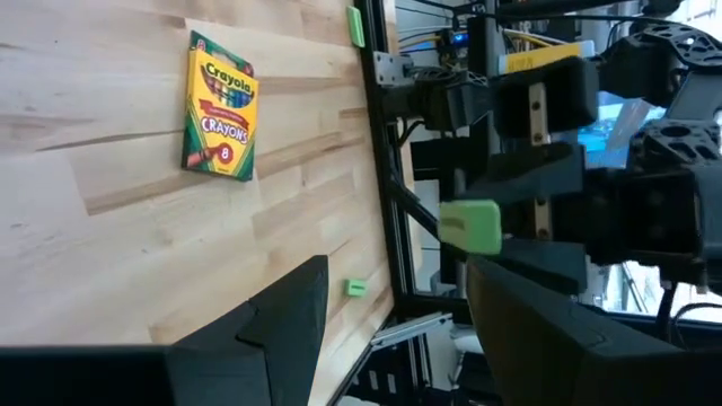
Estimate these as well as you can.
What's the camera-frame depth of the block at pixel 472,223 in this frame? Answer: About 157 millimeters from the camera.
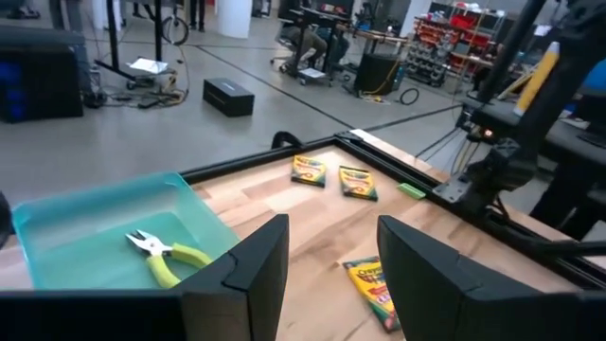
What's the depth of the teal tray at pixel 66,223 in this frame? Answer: About 387 millimeters from the camera.
